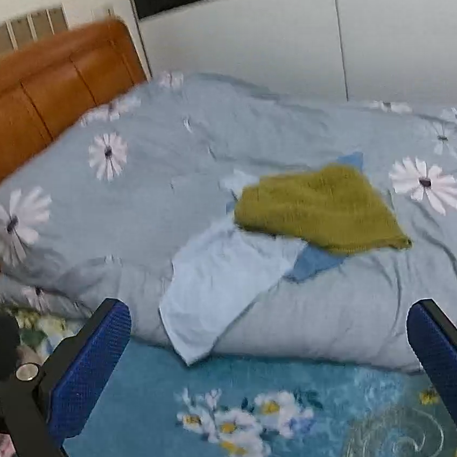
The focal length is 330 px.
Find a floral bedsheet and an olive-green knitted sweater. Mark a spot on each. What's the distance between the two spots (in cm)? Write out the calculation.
Floral bedsheet: at (227, 445), depth ≈ 40.3 cm
Olive-green knitted sweater: at (329, 207), depth ≈ 69.8 cm
Difference across the image ≈ 40.5 cm
Depth difference = 69.8 - 40.3 = 29.5 cm
Total distance = √(difference across the image² + depth difference²) = √(40.5² + 29.5²) = 50.1 cm
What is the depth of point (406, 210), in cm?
69.7
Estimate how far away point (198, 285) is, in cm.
61.3
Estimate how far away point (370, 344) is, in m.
0.467
